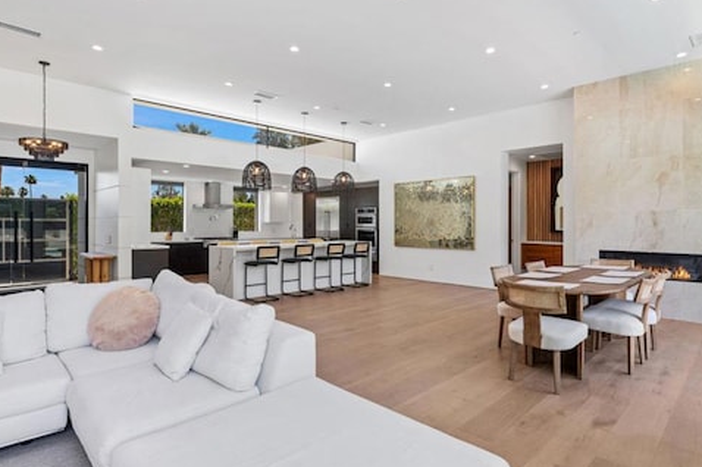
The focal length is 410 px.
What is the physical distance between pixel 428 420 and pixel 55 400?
2.32 metres

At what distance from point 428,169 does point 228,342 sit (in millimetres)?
7565

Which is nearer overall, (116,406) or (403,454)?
(403,454)

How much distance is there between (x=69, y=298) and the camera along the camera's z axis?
3239 mm

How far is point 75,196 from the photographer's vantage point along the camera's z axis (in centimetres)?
820

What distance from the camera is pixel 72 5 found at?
169 inches

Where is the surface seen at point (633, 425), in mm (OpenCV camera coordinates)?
(1900, 1282, 2602)

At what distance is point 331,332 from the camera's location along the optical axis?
5039mm

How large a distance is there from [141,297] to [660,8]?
18.1ft

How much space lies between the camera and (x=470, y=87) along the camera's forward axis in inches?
253

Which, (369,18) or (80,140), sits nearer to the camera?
(369,18)

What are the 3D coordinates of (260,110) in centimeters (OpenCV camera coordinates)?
(-180, -250, 836)

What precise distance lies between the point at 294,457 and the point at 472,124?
314 inches

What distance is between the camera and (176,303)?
3.17 meters

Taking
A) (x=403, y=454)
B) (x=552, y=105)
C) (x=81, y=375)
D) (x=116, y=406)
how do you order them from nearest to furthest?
(x=403, y=454), (x=116, y=406), (x=81, y=375), (x=552, y=105)

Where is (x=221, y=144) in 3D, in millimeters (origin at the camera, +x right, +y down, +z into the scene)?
(-2607, -1824, 8468)

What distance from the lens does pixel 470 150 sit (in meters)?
8.40

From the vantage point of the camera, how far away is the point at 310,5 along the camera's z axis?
13.5ft

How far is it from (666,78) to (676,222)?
2.04 m

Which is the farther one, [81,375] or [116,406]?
[81,375]

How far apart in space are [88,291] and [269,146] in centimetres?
641

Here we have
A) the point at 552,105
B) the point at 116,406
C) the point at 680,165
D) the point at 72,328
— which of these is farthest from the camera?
the point at 552,105

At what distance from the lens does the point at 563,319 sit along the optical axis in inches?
134
